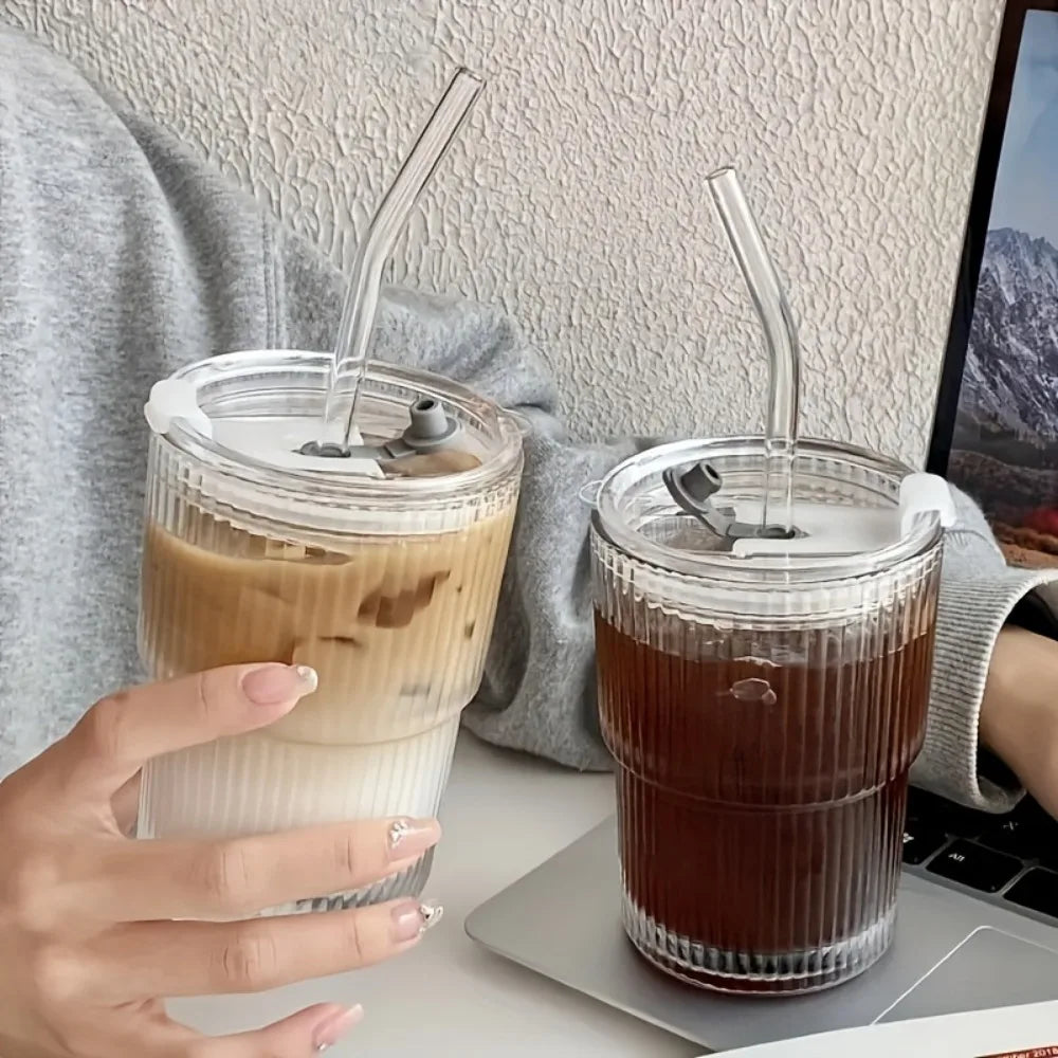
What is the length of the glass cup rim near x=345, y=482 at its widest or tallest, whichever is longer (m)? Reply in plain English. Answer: I make the glass cup rim near x=345, y=482 about 0.085 m.
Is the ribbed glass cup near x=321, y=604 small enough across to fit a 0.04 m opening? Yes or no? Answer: no
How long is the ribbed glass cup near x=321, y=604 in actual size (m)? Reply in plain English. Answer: Looks like 0.129 m.
